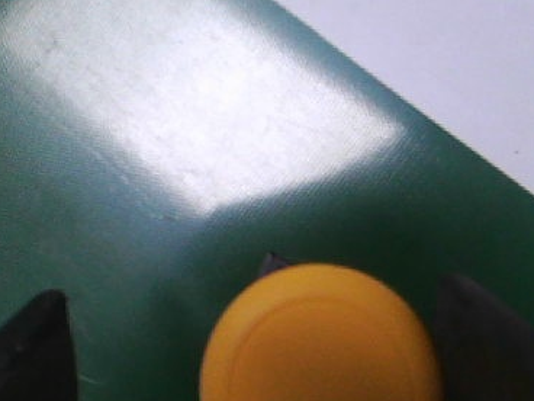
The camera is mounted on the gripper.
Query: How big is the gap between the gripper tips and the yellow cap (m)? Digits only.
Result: 0.012
